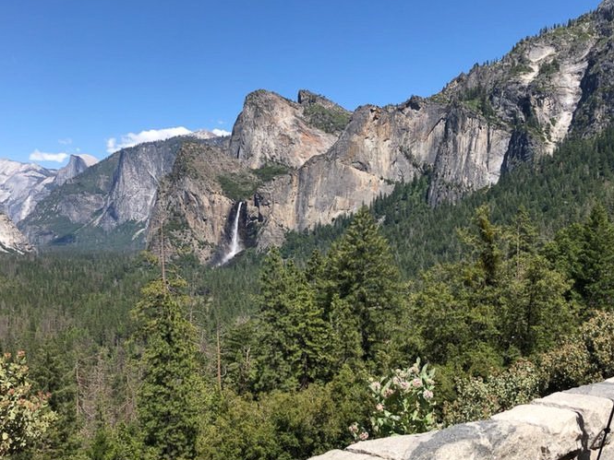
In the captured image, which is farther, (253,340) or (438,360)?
(253,340)

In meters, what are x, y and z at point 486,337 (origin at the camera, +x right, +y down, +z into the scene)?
(8.98, 5.43, 27.47)

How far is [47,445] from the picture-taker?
43888mm

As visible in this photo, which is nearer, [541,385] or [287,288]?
[541,385]

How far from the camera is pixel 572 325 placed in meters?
24.9

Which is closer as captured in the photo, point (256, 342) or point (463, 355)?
point (463, 355)

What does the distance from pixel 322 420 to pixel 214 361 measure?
95.9 feet

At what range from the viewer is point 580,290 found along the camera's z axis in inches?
1565

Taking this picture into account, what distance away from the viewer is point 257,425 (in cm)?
2733

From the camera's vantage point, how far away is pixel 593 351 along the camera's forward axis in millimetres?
9974

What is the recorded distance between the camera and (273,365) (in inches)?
1451

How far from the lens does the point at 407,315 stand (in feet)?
123

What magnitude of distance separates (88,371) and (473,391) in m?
78.5

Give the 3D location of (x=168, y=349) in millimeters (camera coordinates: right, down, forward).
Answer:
(-7193, 6336, 30143)

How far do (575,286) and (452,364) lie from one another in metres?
20.7

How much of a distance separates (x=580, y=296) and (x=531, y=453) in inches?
1510

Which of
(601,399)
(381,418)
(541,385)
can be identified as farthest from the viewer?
(541,385)

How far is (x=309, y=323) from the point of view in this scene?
35.2 metres

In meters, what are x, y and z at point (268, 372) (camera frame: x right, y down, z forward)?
(-2.44, 9.24, 36.31)

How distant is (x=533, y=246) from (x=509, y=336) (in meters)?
12.4

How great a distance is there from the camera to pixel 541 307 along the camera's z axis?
26.1m

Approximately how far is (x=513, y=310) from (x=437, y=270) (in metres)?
10.9

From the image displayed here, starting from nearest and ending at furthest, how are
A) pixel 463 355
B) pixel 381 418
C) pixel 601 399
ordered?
1. pixel 601 399
2. pixel 381 418
3. pixel 463 355
